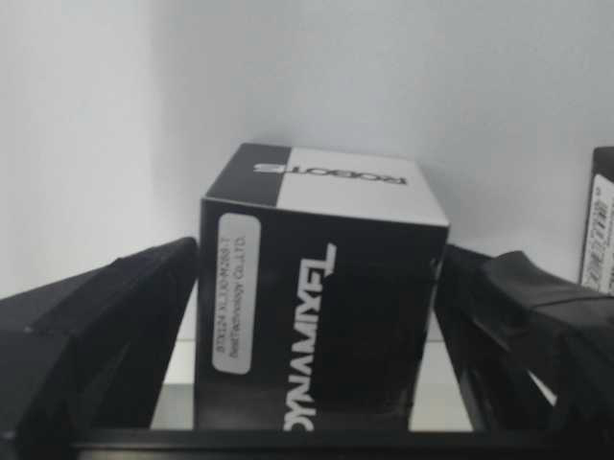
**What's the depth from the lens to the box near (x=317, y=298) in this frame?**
Looking through the camera, the box near (x=317, y=298) is about 0.140 m away.

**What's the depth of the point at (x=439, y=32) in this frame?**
Looking through the camera, the point at (x=439, y=32) is about 0.148 m away.

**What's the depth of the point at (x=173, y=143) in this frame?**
Looking through the camera, the point at (x=173, y=143) is about 0.161 m away.

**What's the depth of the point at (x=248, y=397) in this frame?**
Looking through the camera, the point at (x=248, y=397) is about 0.150 m away.

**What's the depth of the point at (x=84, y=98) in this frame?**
Looking through the camera, the point at (x=84, y=98) is about 0.159 m away.

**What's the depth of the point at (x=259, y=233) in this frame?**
Looking through the camera, the point at (x=259, y=233) is about 0.135 m away.

